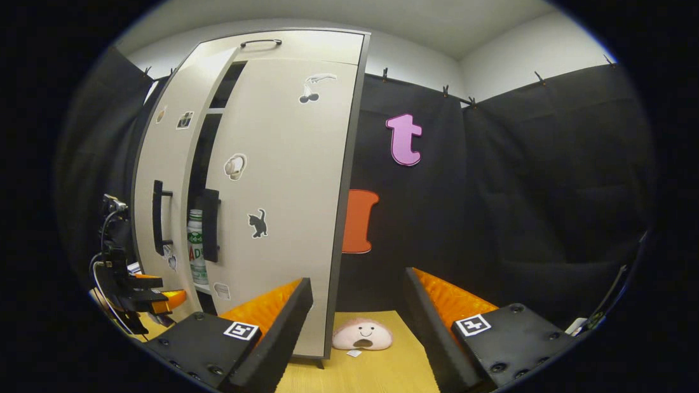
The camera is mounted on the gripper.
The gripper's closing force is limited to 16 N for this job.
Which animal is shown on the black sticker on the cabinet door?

a cat

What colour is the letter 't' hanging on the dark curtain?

pink-purple

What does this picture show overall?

A gripper with two orange and black fingers faces a tall, pale cabinet with a slightly open door, in a space hung with dark curtains.

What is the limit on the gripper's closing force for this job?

The gripper's closing force is limited to 16 N.

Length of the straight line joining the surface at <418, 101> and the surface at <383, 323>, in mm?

approximately 1387mm

